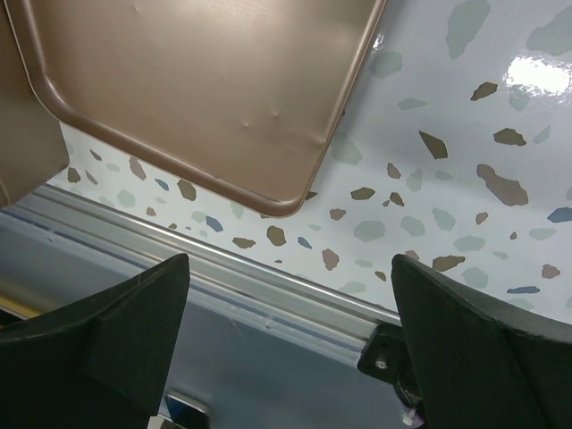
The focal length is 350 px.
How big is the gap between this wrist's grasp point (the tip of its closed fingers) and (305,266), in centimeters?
11.0

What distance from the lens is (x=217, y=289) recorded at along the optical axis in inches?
12.39

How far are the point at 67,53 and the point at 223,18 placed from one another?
0.110m

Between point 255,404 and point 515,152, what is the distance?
0.439 meters

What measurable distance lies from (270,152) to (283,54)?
0.055 meters

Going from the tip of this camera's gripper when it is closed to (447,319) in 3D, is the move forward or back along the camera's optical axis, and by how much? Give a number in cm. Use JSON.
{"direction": "back", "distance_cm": 5.4}

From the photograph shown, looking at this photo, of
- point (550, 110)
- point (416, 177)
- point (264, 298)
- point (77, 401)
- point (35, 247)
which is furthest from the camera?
point (35, 247)

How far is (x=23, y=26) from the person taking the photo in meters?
0.197

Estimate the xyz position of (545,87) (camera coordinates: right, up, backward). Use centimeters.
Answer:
(10.0, 5.3, -13.8)

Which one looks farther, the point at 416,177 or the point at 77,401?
the point at 416,177

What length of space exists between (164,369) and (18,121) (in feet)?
0.651

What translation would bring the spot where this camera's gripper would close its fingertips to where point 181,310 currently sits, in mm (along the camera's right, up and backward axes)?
(-43, -18, 11)

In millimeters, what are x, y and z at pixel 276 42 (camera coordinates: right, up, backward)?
(-8, 82, -161)

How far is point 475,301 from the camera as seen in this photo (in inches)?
3.59

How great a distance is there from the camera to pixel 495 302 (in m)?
0.091

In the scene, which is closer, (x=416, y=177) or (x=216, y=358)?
(x=416, y=177)

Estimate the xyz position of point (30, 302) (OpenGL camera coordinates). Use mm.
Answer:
(-385, -121, -509)

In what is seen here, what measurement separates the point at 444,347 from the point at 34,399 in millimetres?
95

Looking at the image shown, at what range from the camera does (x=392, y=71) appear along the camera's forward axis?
154mm

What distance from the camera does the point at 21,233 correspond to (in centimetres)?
37.6

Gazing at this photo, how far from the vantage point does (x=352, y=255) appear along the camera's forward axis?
23.5 centimetres

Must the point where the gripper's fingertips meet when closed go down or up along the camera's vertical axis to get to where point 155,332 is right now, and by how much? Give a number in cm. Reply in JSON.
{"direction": "down", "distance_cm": 1.8}

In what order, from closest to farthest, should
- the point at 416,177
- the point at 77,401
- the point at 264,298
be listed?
the point at 77,401 → the point at 416,177 → the point at 264,298

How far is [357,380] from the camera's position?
33.3 cm

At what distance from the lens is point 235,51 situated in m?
0.170

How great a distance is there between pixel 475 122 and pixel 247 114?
0.113 metres

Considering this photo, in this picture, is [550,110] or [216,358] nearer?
[550,110]
